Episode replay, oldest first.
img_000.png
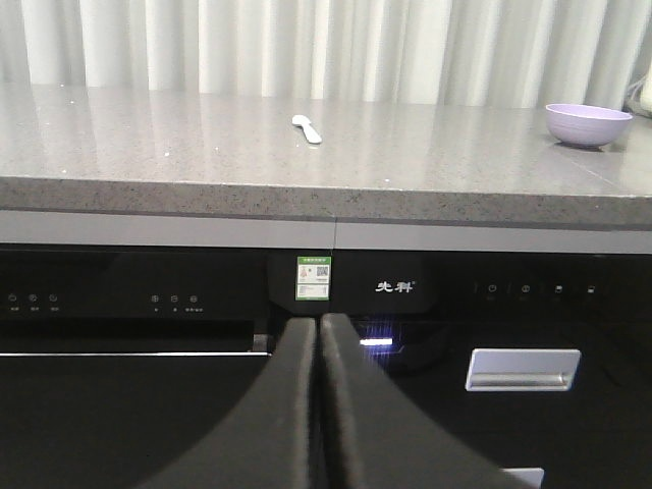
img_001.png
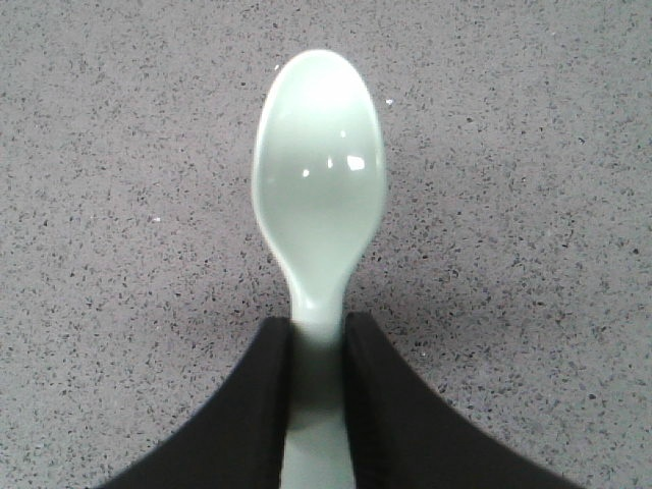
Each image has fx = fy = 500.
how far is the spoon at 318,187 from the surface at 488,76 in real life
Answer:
22.0 centimetres.
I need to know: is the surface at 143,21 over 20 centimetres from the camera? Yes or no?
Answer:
Yes.
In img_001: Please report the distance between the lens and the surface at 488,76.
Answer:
30.9 centimetres.
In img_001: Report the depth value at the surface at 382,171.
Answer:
13.7 centimetres.
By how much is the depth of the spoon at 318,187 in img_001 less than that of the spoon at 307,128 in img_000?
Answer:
70.7 centimetres.
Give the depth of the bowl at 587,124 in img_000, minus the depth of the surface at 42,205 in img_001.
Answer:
49.6 centimetres.
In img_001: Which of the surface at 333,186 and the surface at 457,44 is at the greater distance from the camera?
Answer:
The surface at 457,44.
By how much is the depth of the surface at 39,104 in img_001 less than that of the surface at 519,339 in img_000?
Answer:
38.9 centimetres.
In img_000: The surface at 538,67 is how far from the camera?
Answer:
118.5 centimetres.
